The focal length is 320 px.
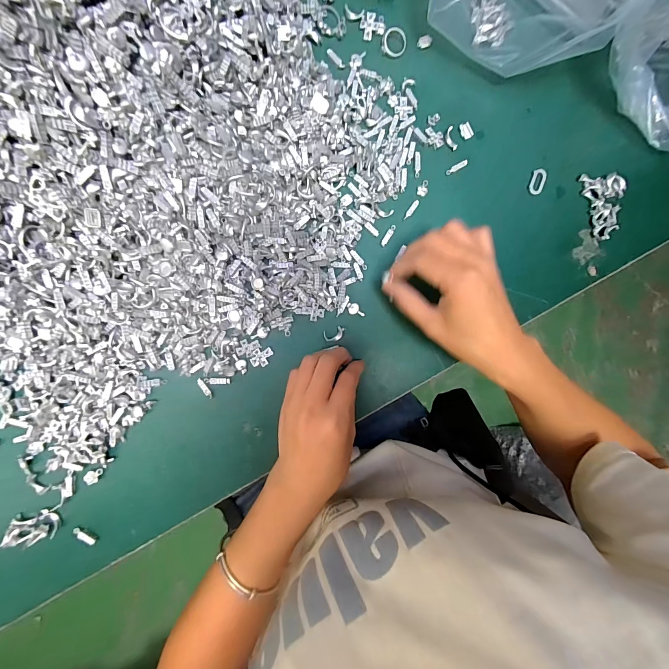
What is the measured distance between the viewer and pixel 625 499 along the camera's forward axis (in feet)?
0.711

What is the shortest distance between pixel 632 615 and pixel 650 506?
3.46 inches

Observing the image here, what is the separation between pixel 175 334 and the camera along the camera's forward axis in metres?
0.280

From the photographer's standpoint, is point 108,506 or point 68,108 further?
point 108,506

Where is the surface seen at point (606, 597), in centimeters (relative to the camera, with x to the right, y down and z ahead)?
(13.0, 12.6, 15.5)

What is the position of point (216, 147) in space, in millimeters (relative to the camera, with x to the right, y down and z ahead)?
(-89, -141, 243)

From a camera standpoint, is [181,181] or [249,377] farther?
[249,377]

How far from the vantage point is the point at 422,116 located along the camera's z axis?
0.301 m

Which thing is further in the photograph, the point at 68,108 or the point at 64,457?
the point at 64,457

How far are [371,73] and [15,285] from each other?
34.6 cm

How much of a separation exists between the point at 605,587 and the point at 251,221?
1.055 ft

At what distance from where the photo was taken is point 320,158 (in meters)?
0.285

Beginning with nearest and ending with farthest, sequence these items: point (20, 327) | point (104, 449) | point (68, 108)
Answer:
point (68, 108)
point (20, 327)
point (104, 449)

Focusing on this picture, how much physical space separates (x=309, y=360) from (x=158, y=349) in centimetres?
13.3

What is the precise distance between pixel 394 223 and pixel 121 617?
53.34 inches

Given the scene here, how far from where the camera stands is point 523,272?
0.320 metres

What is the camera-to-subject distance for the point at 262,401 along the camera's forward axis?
0.296 meters

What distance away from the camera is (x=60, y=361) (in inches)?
10.56

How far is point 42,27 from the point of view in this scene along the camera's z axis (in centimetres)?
19.0

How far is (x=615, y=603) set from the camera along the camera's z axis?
0.152 m

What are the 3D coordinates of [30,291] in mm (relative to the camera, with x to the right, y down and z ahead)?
(-234, -33, 249)

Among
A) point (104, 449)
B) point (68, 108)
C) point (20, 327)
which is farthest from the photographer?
point (104, 449)

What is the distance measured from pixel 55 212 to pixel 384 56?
302 mm
